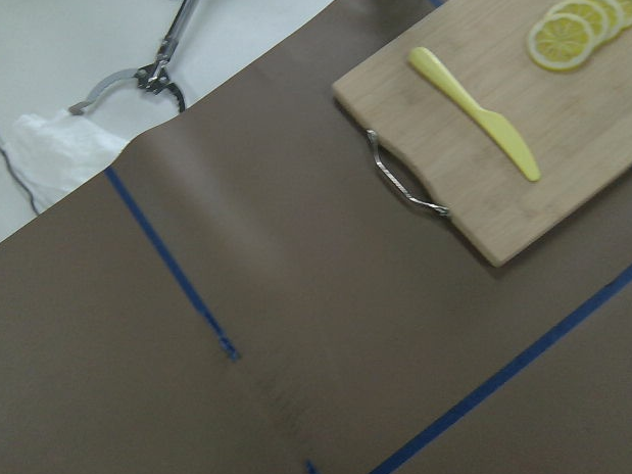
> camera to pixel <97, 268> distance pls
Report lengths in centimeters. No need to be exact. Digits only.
47
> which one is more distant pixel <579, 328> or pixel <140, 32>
pixel <140, 32>
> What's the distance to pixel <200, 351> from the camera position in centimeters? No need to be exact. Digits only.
43
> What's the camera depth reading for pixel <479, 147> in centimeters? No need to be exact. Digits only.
43
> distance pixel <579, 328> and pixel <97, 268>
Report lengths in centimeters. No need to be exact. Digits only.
44
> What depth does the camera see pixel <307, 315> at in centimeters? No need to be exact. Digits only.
42
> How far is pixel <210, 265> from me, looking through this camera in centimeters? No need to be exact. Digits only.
45
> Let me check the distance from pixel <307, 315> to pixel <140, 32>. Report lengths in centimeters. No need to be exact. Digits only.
42
